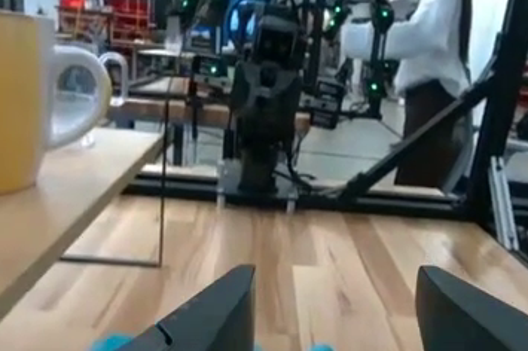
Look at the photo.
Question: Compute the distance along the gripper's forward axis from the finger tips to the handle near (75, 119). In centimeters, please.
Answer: 21.9 cm

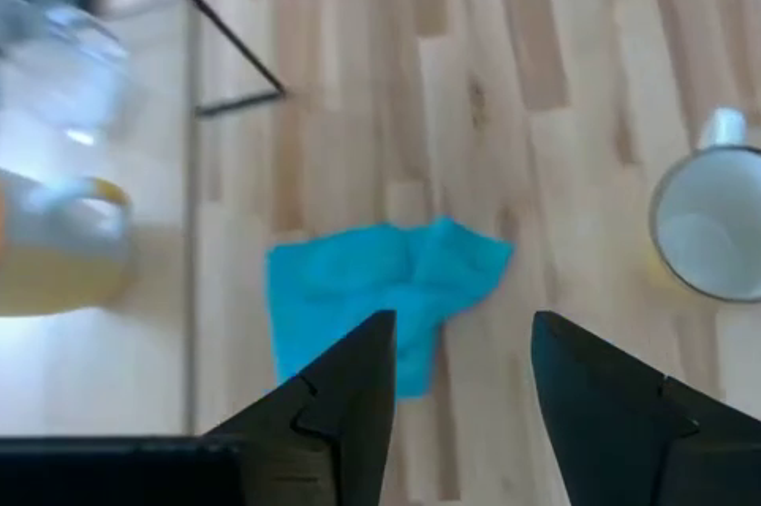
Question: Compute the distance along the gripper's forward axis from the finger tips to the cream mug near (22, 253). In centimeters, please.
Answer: 16.1 cm

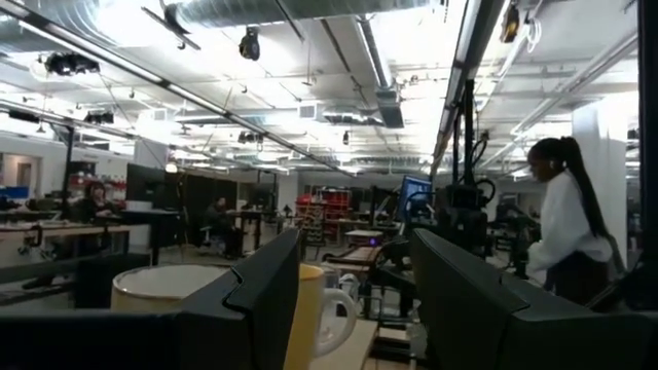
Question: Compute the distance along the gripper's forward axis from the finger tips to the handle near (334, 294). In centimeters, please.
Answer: 17.0 cm

